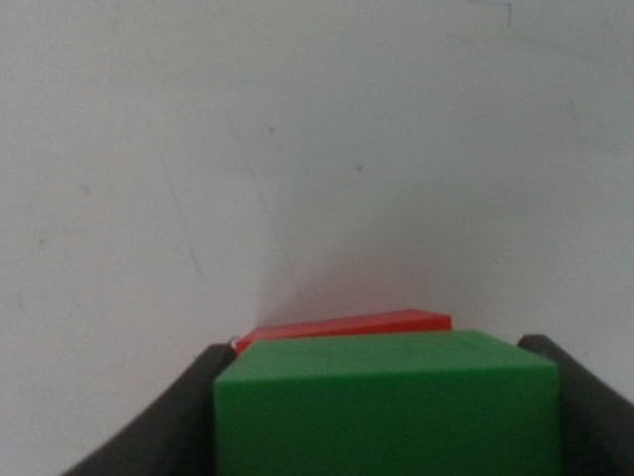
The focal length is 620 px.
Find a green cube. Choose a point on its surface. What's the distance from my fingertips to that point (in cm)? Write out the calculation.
Where the fingertips would meet: at (385, 381), depth ≈ 11.9 cm
Green cube: at (406, 405), depth ≈ 8.8 cm
Forward = object depth - fingertip depth = 8.8 - 11.9 = -3.1 cm
Right of the fingertips ≈ 0.2 cm
Down from the fingertips ≈ -0.4 cm
Distance = √(forward² + right² + down²) = √((-3.1)² + 0.2² + (-0.4)²) = 3.1 cm
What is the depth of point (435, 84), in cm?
19.6
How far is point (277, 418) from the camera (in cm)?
8.6
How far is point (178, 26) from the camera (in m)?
0.19
